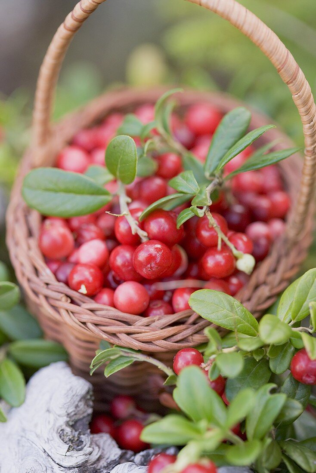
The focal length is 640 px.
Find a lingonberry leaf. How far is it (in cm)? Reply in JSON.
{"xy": [63, 193], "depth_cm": 15.6}
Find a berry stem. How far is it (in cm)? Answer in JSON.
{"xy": [128, 213], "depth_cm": 14.8}
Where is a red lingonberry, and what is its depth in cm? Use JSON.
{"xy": [152, 259], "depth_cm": 14.1}
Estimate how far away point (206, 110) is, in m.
0.20
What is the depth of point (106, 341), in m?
0.15
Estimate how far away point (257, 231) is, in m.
0.17
